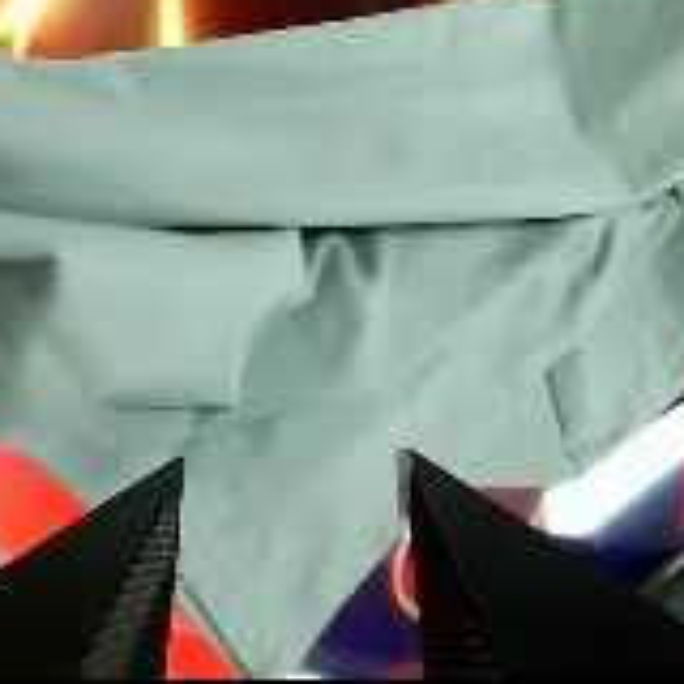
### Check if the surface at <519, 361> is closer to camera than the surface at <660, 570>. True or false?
true

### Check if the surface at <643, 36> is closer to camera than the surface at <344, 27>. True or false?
false

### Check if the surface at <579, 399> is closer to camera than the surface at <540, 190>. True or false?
false

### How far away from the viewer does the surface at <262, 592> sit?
394 millimeters

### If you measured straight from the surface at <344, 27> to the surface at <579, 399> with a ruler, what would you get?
225 millimeters

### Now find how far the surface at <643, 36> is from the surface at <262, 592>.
287 millimeters

